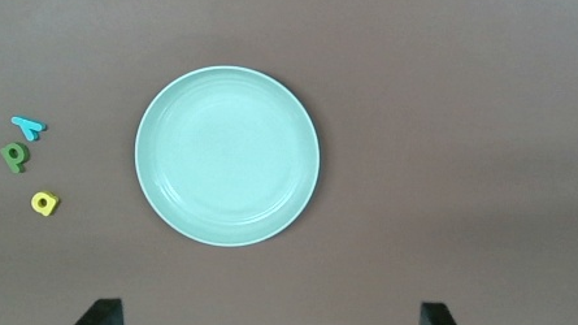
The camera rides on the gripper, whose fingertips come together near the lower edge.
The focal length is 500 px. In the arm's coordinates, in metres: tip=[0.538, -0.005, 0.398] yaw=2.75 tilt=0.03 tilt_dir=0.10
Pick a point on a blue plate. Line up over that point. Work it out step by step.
Blue plate: at (226, 141)
Where the gripper would land: (305, 139)
Error right in the image ≈ -0.089 m
Error up in the image ≈ -0.002 m
Image right, in the arm's axes = (cos(yaw), sin(yaw)) = (cos(2.75), sin(2.75)) = (-0.924, 0.382)
Image up, in the arm's axes = (-sin(yaw), cos(yaw)) = (-0.382, -0.924)
Move = error right × image right + error up × image up = -0.089 × (-0.924, 0.382) + (-0.002) × (-0.382, -0.924) = (0.083, -0.032) m
New position = tip + move = (0.538, -0.005) + (0.083, -0.032) = (0.621, -0.037) m
Length of the move = √(0.083² + (-0.032)²) = 0.089 m
Lined up before the move (within 0.02 m)? 0.089 ≥ 0.02, so no
